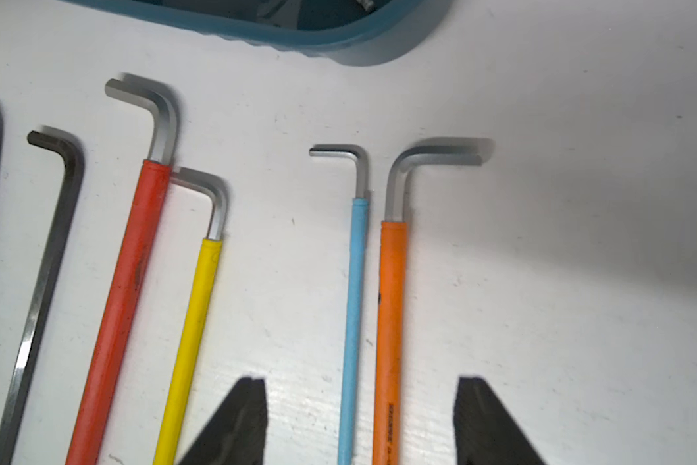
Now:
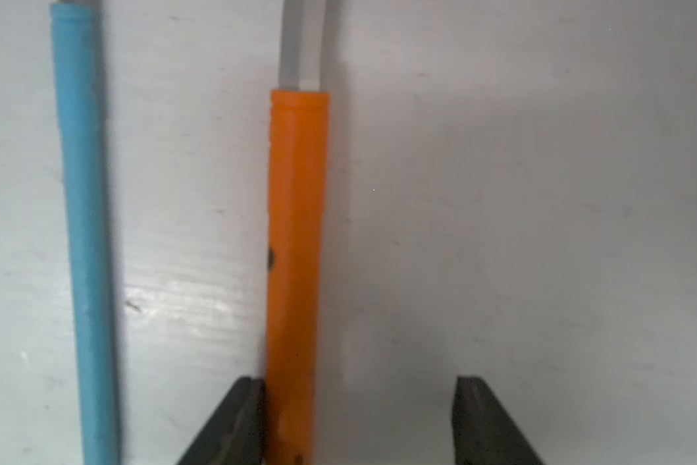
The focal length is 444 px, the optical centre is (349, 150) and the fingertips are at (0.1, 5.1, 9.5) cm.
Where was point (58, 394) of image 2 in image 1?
[327, 384]
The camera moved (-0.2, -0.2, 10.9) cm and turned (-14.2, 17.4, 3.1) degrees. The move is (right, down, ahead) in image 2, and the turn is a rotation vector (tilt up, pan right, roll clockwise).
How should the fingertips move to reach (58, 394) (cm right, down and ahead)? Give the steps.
Same point in image 1: (327, 384)
Lens distortion: small
Corrected for the turn = (327, 384) rotated by (14.2, -17.4, -3.1) degrees = (203, 270)
Parallax in x = 203 - 58 = 145 px
Pixels from centre = 203 - 349 = -146 px
Depth = (focal length · move right - pixels from centre · move ahead) / parallax = (444 · (-0.2) - (-146) · 10.9) / 145 = (-88.8 - (-1591.4)) / 145 = 1502.6 / 145 = 10.4 cm
Right of the camera ≈ -6.9 cm
Down from the camera ≈ 5.4 cm
Offset = (right, down, depth) - fingertips = (-6.9, 5.4, 10.4) - (0.1, 5.1, 9.5) = (-7.0, 0.3, 0.9) cm
Between the fingers? no
